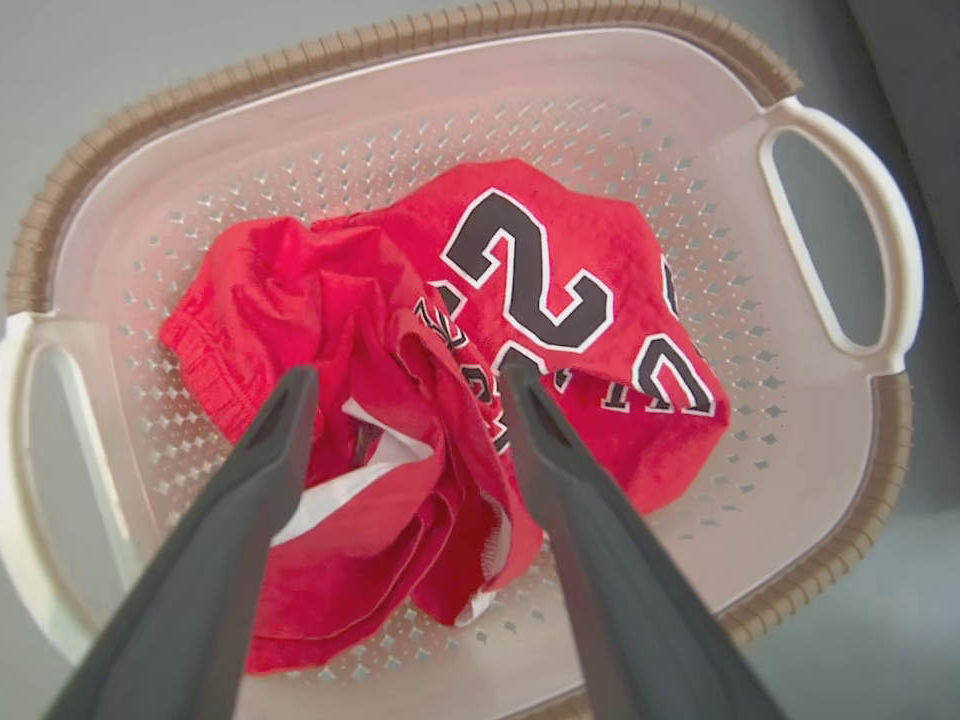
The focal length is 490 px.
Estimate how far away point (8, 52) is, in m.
0.284
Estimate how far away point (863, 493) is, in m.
0.170
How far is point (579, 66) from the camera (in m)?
0.197
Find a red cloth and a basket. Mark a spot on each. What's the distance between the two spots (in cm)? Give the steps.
Red cloth: at (425, 288), depth ≈ 18.9 cm
Basket: at (625, 91), depth ≈ 20.6 cm
Offset across the image ≈ 12.1 cm
Depth offset = 20.6 - 18.9 = 1.7 cm
Straight-line distance = sqrt(offset across the image^2 + depth offset^2) = sqrt(12.1^2 + 1.7^2) = 12.2 cm
